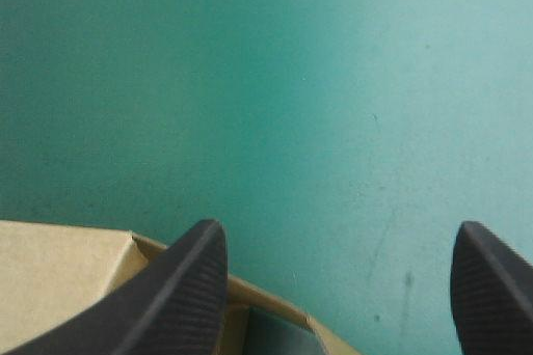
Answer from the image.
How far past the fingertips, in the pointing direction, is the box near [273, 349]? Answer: about 21.6 centimetres
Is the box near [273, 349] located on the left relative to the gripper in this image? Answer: yes
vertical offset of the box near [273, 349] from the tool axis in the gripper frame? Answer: 24.0 centimetres down
